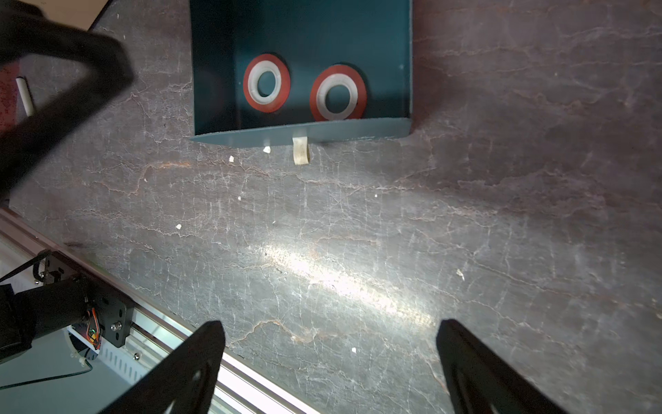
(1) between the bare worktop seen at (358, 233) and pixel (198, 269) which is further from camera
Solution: Pixel (198, 269)
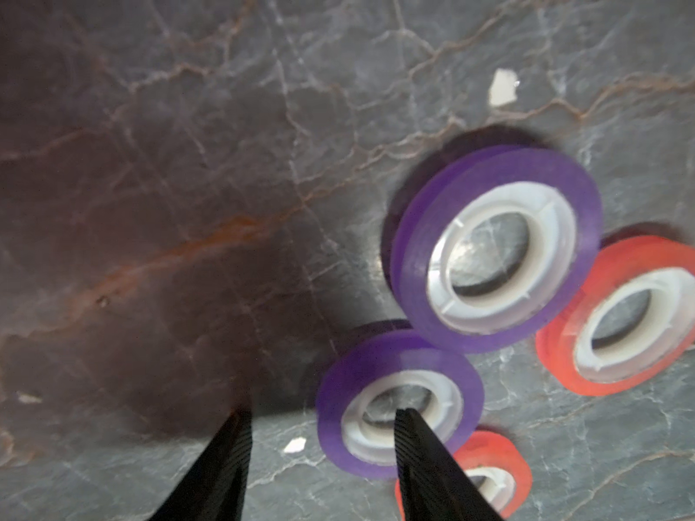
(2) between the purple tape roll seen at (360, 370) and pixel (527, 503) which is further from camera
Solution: Pixel (527, 503)
